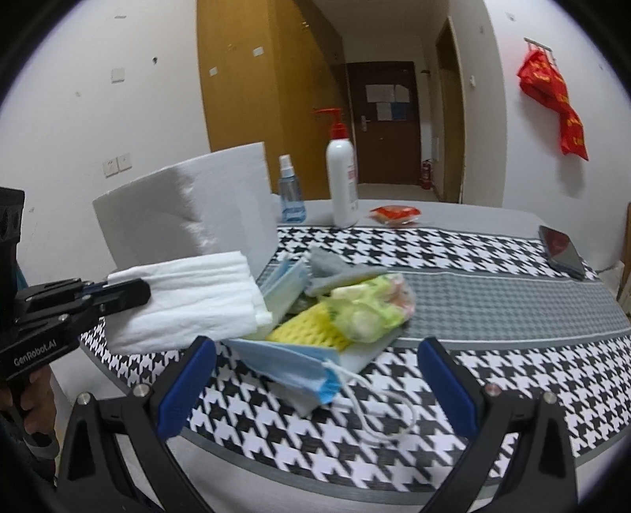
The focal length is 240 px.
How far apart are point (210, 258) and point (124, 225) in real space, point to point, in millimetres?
136 mm
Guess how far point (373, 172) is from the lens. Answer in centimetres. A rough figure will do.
361 cm
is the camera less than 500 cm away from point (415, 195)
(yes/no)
yes
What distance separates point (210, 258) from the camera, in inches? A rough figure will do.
7 in
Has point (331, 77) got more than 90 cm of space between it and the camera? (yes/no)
yes
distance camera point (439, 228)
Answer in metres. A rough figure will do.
0.37 m
